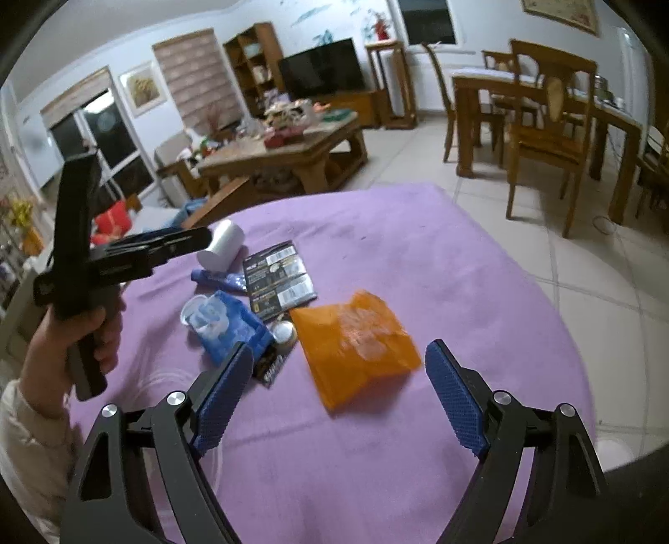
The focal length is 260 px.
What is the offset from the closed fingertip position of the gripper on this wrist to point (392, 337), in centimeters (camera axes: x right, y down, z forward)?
(3.5, -0.1, 3.1)

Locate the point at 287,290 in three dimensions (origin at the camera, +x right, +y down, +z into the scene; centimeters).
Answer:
(-4.6, 0.9, 24.2)

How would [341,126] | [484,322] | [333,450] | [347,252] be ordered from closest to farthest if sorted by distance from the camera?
[333,450]
[484,322]
[347,252]
[341,126]

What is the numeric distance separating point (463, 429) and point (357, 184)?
83.57 inches

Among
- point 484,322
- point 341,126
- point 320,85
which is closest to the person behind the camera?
point 484,322

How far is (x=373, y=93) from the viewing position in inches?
104.41

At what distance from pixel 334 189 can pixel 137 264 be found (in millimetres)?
1931

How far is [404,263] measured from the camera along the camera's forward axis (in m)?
0.235

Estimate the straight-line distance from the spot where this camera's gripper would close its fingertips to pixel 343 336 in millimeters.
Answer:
32

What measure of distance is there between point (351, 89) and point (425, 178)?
2.050 m

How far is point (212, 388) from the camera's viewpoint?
3.62 inches

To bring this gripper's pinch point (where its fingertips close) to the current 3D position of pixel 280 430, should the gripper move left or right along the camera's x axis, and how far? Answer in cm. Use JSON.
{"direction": "left", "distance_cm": 4.0}

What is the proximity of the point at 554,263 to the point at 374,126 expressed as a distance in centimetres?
282.0

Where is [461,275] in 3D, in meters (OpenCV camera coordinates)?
(0.110, -0.005, 0.210)

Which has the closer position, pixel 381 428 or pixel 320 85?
pixel 381 428

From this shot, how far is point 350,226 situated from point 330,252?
4.7cm

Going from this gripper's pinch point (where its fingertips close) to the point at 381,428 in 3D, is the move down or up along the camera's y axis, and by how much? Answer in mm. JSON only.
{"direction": "down", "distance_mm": 57}

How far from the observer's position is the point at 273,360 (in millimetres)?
195

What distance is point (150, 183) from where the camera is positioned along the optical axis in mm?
2818

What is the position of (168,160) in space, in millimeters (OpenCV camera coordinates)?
(-2335, -1690, 2788)

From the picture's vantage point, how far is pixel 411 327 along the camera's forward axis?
0.190 m

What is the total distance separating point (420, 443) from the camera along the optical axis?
0.130m

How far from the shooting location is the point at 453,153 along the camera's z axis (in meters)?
2.069

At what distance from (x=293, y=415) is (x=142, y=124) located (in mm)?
4136

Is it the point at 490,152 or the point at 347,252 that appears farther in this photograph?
the point at 490,152

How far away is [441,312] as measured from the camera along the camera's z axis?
19.1cm

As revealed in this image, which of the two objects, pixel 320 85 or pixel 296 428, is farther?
pixel 320 85
